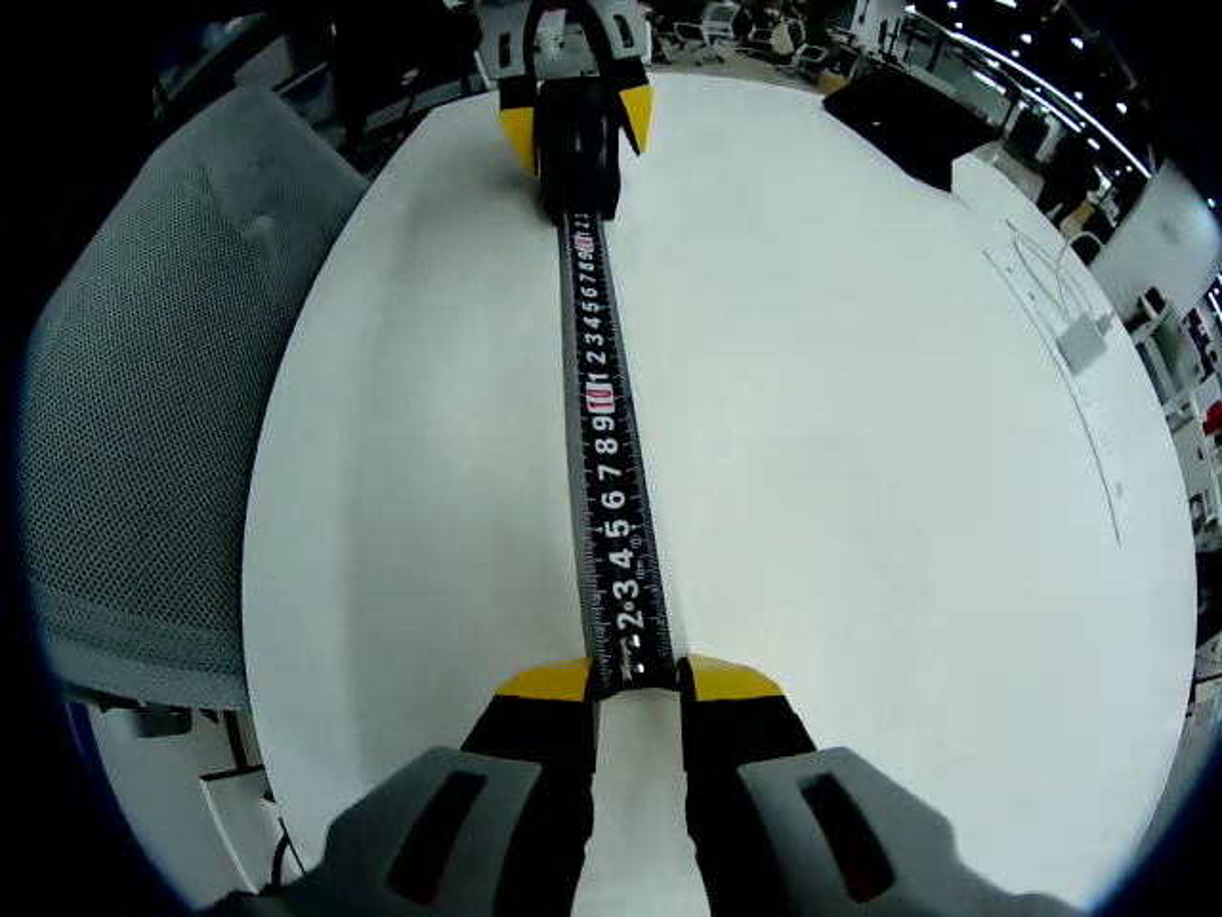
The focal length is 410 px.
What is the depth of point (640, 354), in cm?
17.1
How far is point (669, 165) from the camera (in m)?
0.24
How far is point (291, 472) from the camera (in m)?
0.15
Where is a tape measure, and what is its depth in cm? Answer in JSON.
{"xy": [617, 545], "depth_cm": 12.8}
